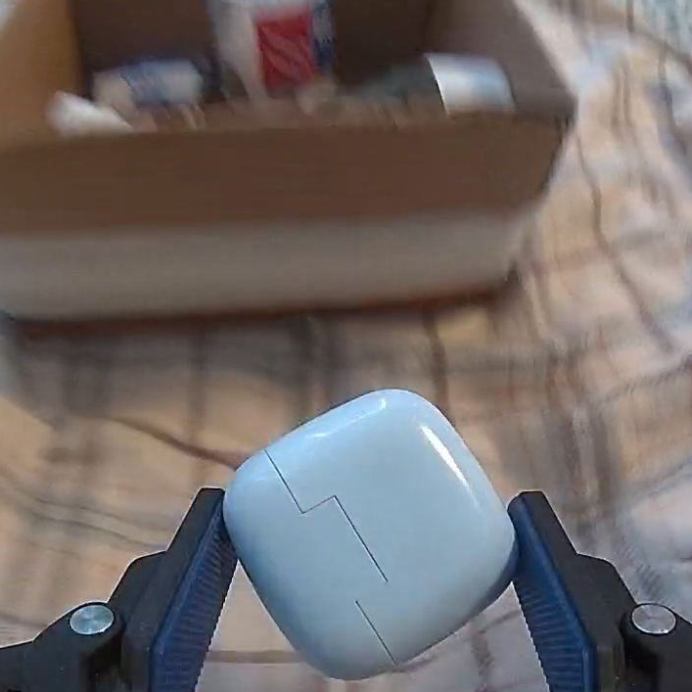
Operator: i need the depth for the cardboard box
(Unit: cm) Digits only.
Robot: 17.8
Operator: In three-dimensional space, how far apart are the cardboard box at column 247, row 169 and the pale blue earbud case at column 368, row 543 (cm)? Digits only.
Robot: 12.4
Operator: distance camera the pale blue earbud case
(Unit: cm) Digits only.
Robot: 10.1
Operator: What's the minimum gripper opening that fits around the pale blue earbud case (cm)? Digits only.
Robot: 4.8
